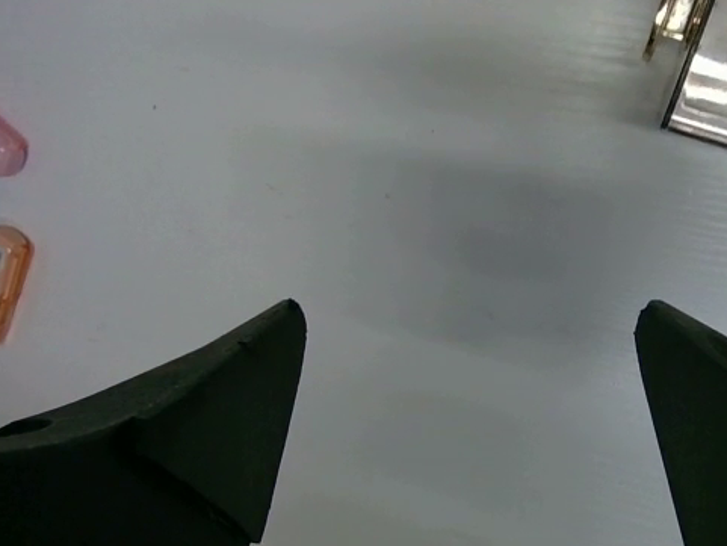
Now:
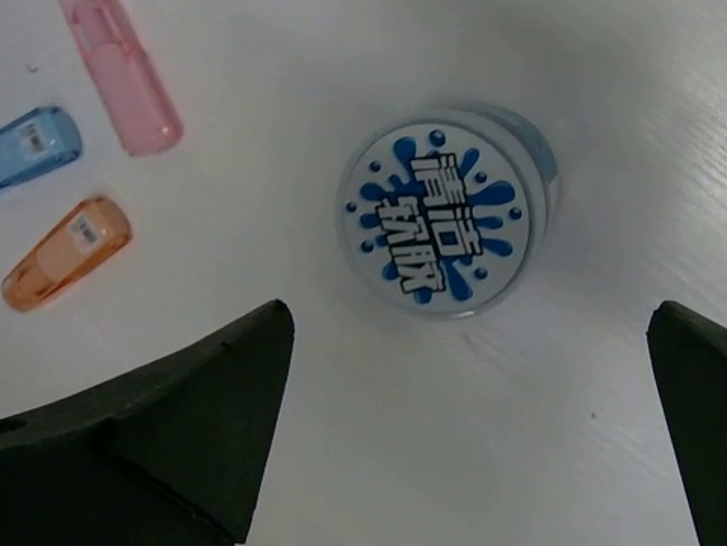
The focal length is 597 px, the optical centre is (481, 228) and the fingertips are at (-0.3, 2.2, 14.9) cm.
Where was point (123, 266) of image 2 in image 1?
[45, 279]
